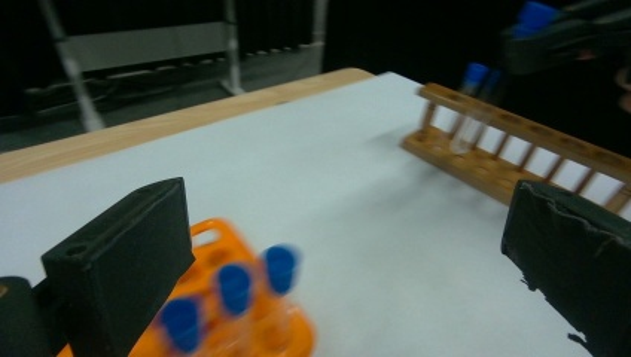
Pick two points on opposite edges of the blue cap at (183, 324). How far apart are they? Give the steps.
Physical size ≈ 1.1 cm
Edge pixels: (166, 327), (199, 323)
Apparent size = √((199 - 166)² + (327 - 323)²) = 33 px
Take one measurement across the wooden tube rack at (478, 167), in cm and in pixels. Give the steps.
Physical size ≈ 9.1 cm
Edge pixels: (502, 202), (533, 123)
Apparent size = √((533 - 502)² + (202 - 123)²) = 85 px
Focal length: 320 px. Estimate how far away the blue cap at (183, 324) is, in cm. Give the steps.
Depth = focal length · physical size / apparent size = 320 · 1.1 / 33 = 10.7 cm
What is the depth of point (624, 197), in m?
0.292
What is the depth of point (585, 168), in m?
0.428
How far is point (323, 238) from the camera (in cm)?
30.3
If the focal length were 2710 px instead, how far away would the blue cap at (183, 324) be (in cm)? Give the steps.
Depth = focal length · physical size / apparent size = 2710 · 1.1 / 33 = 90.3 cm
